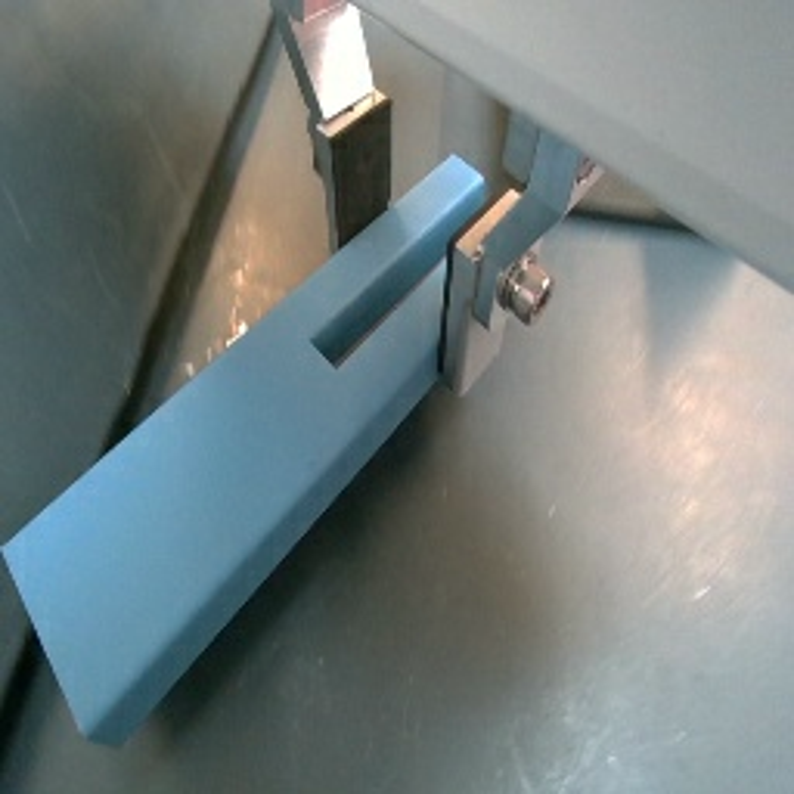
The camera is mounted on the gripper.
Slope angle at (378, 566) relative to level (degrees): 0°
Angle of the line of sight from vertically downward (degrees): 35°
